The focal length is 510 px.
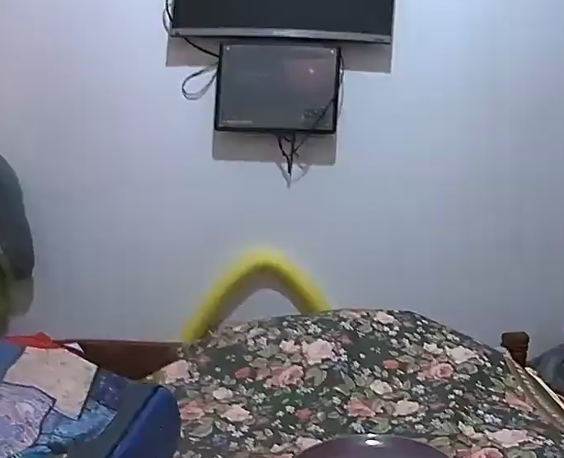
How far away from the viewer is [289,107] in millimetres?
1584

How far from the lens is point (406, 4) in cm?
159.7

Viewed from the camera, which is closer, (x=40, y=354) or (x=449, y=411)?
(x=449, y=411)

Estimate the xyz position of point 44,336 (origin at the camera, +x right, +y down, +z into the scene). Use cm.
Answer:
(-61.7, 26.0, 117.2)

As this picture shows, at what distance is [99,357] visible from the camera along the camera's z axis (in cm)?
113.9

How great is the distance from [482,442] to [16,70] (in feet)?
6.092

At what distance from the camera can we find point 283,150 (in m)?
1.688

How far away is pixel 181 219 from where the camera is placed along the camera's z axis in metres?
1.729

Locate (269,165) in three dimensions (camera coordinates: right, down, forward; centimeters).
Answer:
(-4.6, -21.3, 169.9)

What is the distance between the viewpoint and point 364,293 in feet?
5.837

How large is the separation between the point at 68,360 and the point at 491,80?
1.592 meters

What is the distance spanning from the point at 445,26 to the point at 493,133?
0.421m

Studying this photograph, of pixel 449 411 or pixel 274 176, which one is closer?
pixel 449 411

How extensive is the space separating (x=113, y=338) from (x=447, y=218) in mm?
1302

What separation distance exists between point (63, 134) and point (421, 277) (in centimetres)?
138.8

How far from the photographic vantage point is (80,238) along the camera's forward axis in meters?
1.736

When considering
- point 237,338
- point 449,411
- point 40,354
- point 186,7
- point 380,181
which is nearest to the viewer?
point 449,411

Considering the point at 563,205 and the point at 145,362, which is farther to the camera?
the point at 563,205

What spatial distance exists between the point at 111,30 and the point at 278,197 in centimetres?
84.5

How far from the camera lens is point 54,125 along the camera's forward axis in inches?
65.70

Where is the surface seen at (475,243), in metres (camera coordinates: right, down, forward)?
(0.699, 0.051, 1.750)

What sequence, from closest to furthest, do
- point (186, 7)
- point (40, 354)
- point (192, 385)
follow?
point (192, 385)
point (40, 354)
point (186, 7)

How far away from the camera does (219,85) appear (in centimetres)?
157.4
